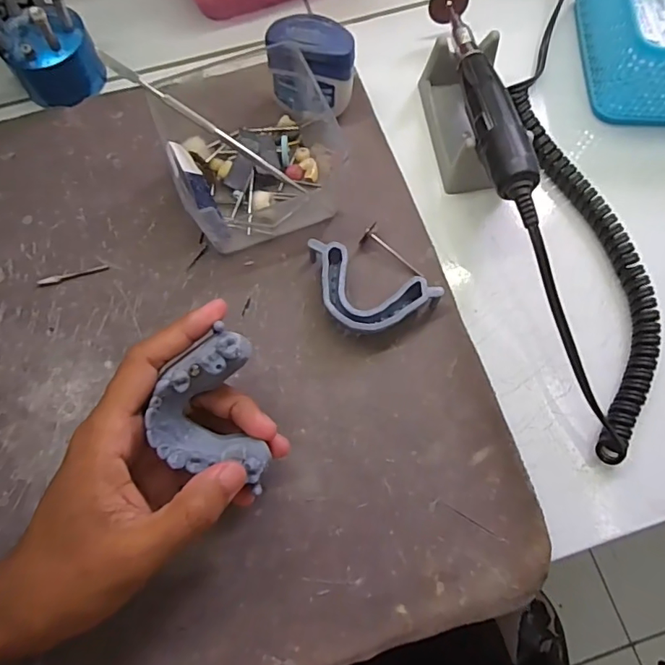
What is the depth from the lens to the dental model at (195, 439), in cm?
23.9
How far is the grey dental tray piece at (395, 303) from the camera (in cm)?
30.5
